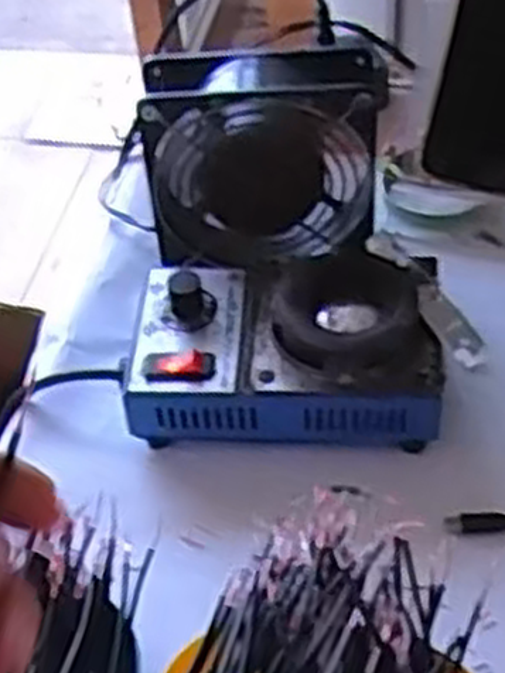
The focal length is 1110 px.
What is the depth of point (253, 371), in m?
0.519
